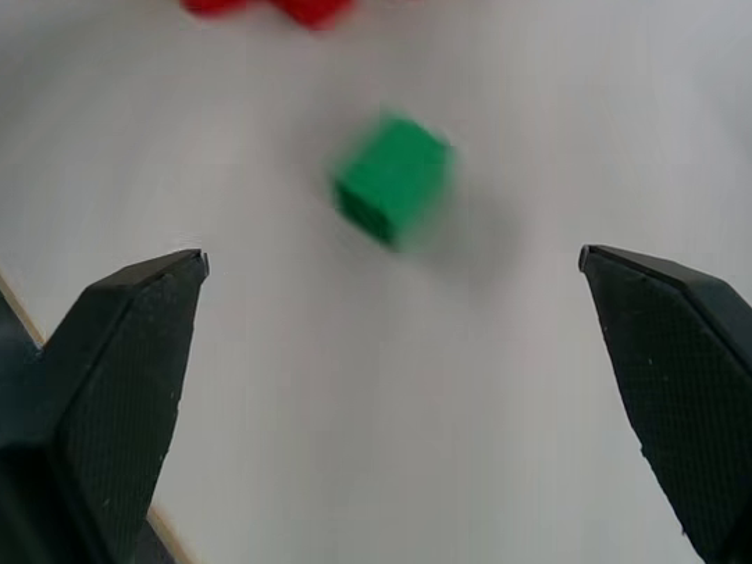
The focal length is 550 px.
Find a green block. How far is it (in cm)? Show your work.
Position in the image: (394, 179)
Edges: (358, 225), (428, 131)
Size in the image = √((428 − 358)² + (225 − 131)²) = 117 px
Physical size ≈ 4.5 cm
Depth = focal length × physical size ÷ size in the image = 550 × 4.5 ÷ 117 = 21.2 cm
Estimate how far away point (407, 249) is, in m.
0.217
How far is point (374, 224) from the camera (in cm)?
20.6
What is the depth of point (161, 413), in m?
0.080
